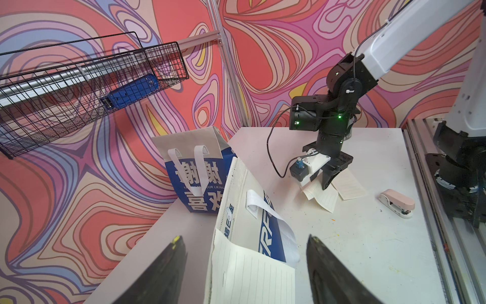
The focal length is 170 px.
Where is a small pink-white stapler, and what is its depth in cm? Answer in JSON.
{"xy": [393, 200], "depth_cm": 39.6}
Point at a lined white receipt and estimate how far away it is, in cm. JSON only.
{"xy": [252, 278], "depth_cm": 18.5}
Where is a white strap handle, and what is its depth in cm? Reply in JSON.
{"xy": [198, 191], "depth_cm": 48.8}
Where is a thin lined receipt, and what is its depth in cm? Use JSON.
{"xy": [324, 196], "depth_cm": 48.4}
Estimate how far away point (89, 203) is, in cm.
45.6
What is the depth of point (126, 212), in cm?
53.0
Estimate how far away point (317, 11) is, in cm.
59.6
